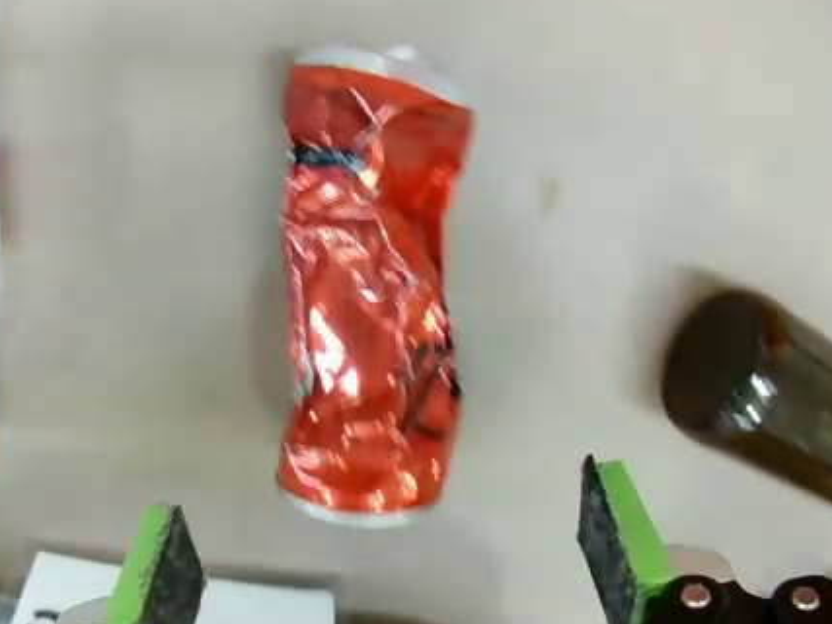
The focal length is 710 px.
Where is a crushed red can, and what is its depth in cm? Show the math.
Pixel: (373, 285)
Opposite edges: (371, 519), (379, 51)
Apparent size = √((379 - 371)² + (519 - 51)²) = 468 px
Real size ≈ 12.3 cm
Distance = focal length · real size / apparent size = 710 · 12.3 / 468 = 18.7 cm
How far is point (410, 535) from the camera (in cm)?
24.3
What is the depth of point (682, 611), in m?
0.089
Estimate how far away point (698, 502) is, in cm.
25.3
